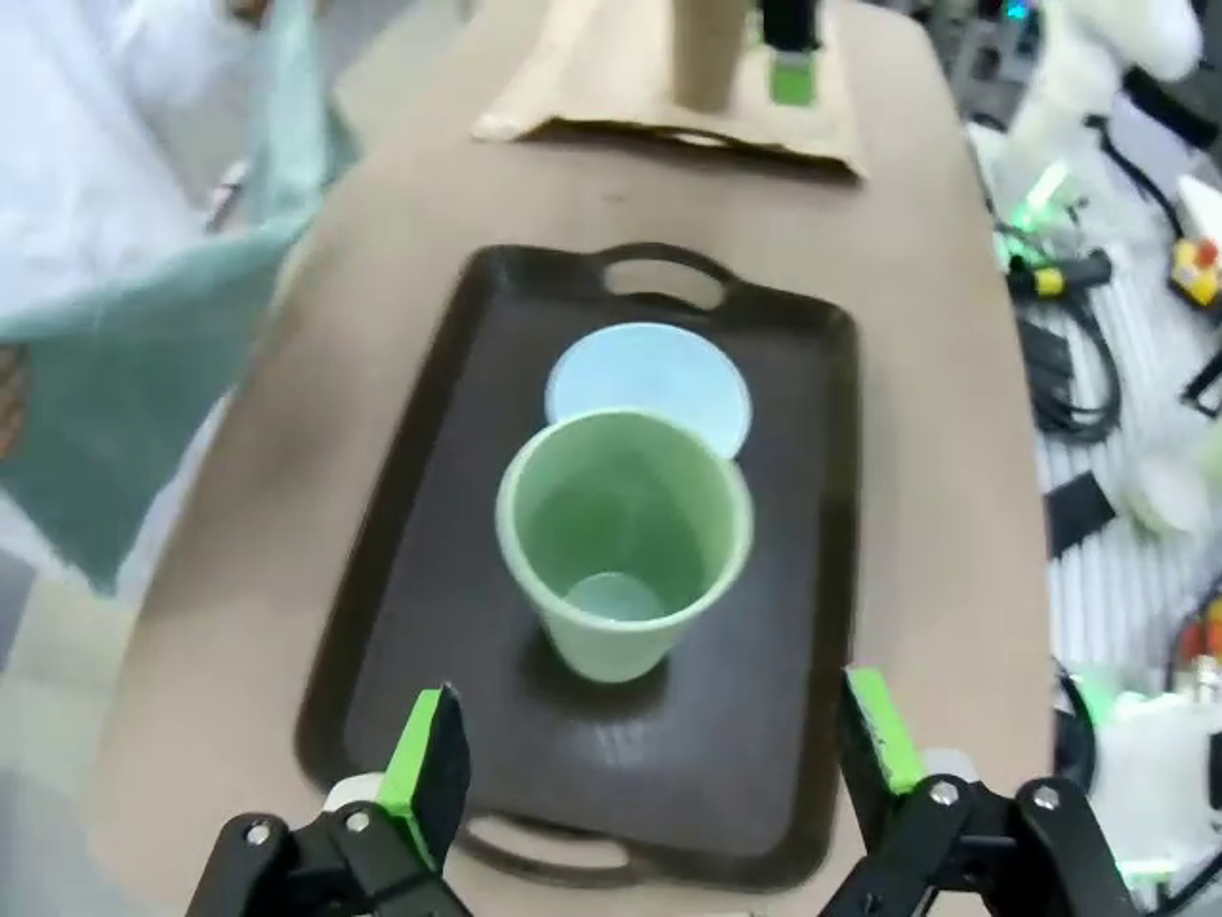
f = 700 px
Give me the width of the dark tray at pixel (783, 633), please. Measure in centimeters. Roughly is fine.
29 cm

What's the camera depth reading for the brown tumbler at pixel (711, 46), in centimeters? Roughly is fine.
54 cm

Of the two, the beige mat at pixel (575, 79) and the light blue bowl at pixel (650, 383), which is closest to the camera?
the light blue bowl

